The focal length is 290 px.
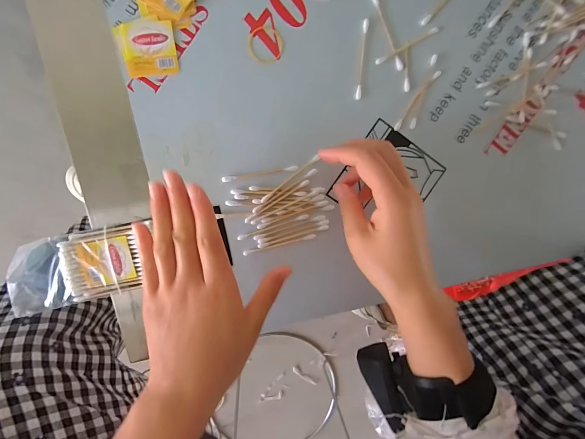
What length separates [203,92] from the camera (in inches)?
10.23

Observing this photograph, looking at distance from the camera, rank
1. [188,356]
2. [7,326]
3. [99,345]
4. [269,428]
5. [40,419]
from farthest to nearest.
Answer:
[269,428] > [99,345] > [7,326] > [40,419] > [188,356]

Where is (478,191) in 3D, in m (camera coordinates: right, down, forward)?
(0.245, -0.037, 0.377)

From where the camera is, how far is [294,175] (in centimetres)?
27.3

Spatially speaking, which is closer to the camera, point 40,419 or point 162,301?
point 162,301

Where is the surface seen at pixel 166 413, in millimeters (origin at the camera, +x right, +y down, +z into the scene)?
(-85, 131, 194)

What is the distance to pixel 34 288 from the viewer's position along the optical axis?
257 mm

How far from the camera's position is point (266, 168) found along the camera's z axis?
27.1 cm

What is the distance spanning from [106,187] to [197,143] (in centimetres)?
9.0

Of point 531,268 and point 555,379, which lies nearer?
point 555,379

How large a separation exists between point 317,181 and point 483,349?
25.6 centimetres

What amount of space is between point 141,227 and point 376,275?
7.29 inches

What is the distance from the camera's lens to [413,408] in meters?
0.230

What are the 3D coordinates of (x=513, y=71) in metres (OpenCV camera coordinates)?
(0.227, -0.152, 0.294)

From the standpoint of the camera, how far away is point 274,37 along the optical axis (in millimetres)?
262

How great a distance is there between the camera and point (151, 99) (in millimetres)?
255

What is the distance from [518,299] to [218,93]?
0.400 m

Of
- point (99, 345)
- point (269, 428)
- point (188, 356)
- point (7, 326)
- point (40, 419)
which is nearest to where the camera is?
point (188, 356)

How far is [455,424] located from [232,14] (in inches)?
14.59

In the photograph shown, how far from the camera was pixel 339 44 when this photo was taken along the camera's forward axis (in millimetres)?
265

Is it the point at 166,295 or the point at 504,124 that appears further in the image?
the point at 504,124

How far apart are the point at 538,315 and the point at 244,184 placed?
0.347 m

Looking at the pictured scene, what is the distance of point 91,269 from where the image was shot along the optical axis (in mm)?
256
